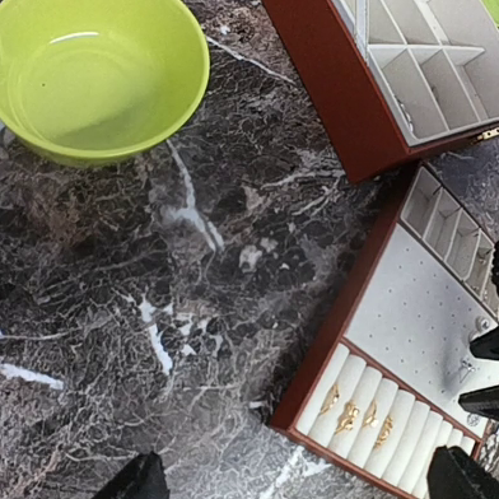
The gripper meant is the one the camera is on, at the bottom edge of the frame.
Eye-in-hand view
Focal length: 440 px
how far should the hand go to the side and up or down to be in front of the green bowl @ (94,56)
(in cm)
11.2 cm to the left / 9.6 cm up

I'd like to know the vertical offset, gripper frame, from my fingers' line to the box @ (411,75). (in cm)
7.8 cm up

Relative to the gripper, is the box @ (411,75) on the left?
no

